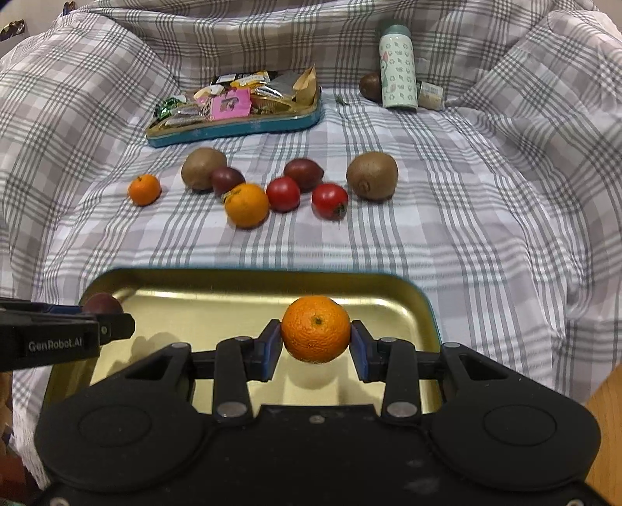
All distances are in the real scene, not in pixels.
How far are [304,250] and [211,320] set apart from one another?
10.2 cm

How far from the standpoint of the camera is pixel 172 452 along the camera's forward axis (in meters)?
0.039

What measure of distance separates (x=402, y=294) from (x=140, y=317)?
23.9 centimetres

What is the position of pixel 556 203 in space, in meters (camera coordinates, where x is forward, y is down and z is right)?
(0.282, -0.069, 0.312)

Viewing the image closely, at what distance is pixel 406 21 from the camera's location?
402mm

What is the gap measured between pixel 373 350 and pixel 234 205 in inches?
8.04

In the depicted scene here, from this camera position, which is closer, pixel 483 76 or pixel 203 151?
pixel 203 151

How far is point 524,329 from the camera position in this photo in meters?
0.199

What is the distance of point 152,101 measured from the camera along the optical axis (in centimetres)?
46.4

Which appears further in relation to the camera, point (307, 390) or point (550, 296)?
point (550, 296)

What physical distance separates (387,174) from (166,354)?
0.829 ft

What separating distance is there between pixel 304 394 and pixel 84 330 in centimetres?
15.5

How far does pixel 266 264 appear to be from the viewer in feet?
0.819

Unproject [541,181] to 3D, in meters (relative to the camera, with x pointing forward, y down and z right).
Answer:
(0.311, -0.106, 0.314)

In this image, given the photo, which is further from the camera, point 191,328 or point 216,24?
point 216,24

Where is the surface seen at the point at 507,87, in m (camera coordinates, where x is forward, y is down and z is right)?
(0.352, -0.285, 0.318)

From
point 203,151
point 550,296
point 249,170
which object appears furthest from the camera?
point 249,170

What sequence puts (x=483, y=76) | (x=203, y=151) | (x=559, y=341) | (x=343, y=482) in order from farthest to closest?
(x=483, y=76), (x=203, y=151), (x=559, y=341), (x=343, y=482)

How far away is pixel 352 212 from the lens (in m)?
0.291

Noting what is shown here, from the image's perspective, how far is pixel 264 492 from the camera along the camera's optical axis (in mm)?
35

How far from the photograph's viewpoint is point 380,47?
42.8 centimetres

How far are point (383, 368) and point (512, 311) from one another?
0.194 meters

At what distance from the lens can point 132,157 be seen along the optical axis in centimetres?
40.7
